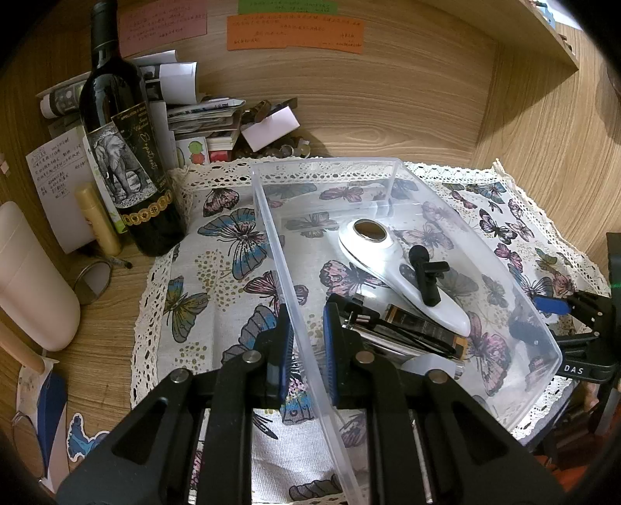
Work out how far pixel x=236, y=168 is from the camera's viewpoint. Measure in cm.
27.2
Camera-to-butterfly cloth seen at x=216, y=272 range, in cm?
21.3
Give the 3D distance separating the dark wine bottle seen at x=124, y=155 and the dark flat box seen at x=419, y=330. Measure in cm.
28.8
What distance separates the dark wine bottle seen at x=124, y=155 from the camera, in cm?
14.9
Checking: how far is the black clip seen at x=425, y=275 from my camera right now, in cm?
17.2
